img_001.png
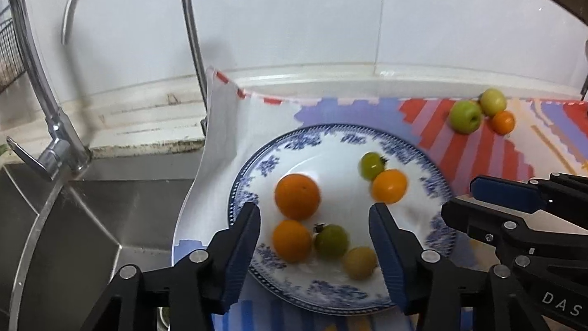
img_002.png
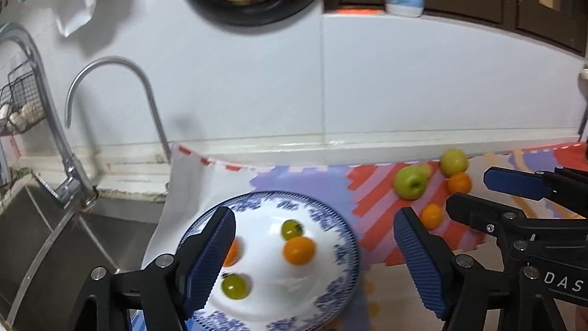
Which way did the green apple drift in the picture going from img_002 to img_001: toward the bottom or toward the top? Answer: toward the top
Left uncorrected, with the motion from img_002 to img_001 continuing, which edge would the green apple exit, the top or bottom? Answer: top
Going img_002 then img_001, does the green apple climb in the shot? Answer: yes
